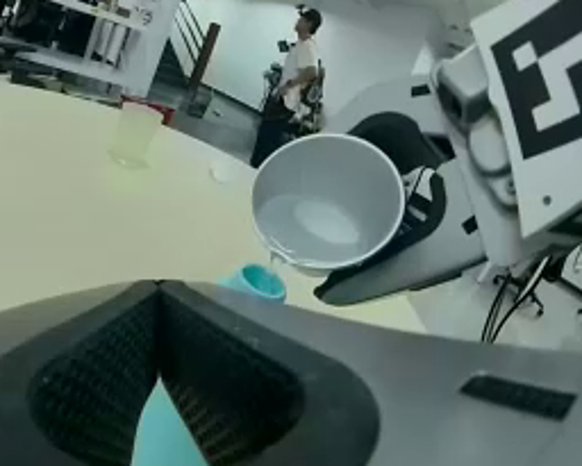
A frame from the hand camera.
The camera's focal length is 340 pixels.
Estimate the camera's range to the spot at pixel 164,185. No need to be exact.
I'd estimate 544 millimeters.
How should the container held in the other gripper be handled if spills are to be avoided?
Tilt it slowly and steadily
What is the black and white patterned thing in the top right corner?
A square fiducial marker
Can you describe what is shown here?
A robot gripper holds a round, pale container tilted over a small blue cup at a light-coloured table, with a person standing in the background.
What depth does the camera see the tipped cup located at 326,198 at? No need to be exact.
It's 212 millimeters away.
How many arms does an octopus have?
Eight
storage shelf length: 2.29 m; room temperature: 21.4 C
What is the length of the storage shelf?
2.29 m
